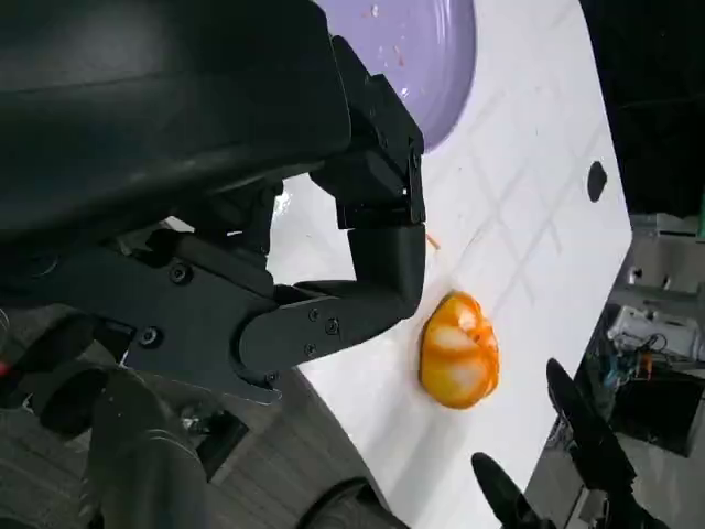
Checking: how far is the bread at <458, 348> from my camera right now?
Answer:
roughly 38.0 cm
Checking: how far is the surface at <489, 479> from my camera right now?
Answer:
roughly 33.8 cm
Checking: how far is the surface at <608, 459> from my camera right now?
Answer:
roughly 29.5 cm
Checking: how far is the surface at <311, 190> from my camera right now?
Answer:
roughly 29.8 cm
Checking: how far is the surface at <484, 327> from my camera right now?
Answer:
roughly 40.4 cm
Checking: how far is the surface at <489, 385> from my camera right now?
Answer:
roughly 39.1 cm
